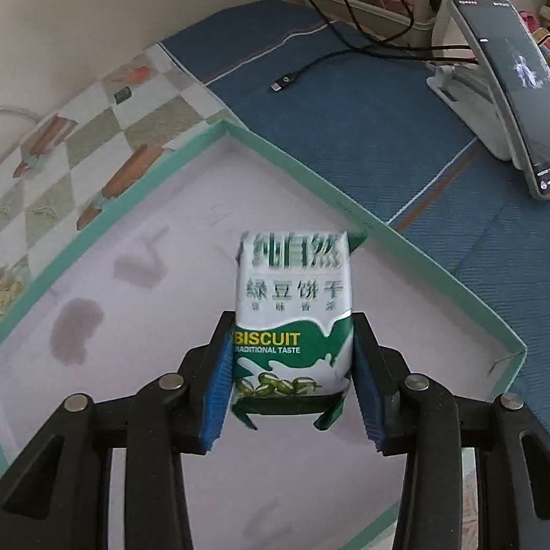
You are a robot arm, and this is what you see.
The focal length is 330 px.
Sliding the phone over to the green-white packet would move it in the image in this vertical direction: down.
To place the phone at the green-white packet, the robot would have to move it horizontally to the left in the image.
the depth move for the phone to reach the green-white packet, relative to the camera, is closer
